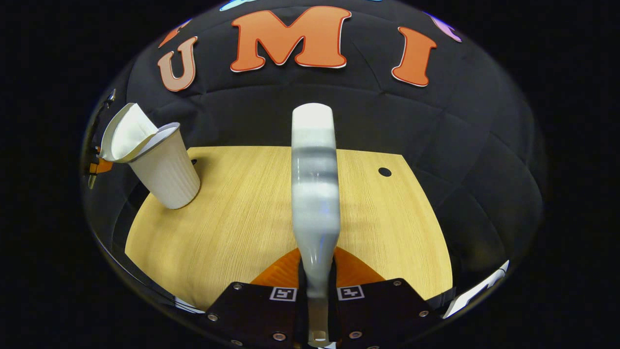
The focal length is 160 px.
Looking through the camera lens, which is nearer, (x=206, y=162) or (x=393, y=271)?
(x=393, y=271)

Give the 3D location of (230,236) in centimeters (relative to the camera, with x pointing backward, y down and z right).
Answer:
(-32.2, 17.0, -19.6)

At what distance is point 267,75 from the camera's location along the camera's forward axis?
17.17 inches

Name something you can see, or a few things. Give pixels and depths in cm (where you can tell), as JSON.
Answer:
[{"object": "small broom", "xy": [314, 179], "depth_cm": 11.2}, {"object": "garbage bin", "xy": [165, 166]}]

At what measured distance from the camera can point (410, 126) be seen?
0.52 metres

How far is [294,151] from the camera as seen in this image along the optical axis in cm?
12.2

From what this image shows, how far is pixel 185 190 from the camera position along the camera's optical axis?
0.37 metres

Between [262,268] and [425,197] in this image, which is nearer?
[262,268]

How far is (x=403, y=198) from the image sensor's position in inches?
16.91

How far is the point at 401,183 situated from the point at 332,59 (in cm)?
53.8

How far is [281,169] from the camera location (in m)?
0.53

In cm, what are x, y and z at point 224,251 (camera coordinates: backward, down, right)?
(-28.7, 20.2, -20.0)

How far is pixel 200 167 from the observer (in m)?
0.54

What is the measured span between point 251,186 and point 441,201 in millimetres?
915

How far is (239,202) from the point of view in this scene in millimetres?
410

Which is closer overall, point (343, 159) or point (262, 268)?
point (262, 268)

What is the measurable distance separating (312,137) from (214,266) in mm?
372

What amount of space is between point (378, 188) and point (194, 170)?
61.5 centimetres
